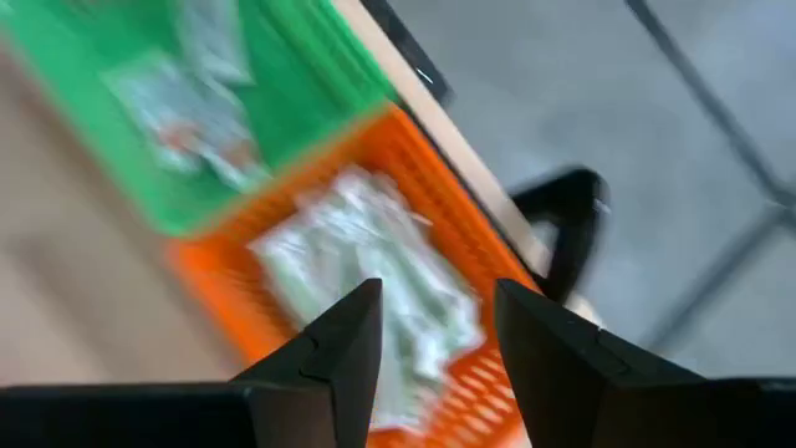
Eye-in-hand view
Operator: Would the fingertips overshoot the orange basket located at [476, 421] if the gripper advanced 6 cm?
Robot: Yep
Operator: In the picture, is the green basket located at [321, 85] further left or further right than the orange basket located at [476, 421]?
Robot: Left
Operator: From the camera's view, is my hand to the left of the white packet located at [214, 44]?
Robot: Nope
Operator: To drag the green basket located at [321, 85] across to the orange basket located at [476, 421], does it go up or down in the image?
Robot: Down
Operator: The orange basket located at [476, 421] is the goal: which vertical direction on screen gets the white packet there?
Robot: Down
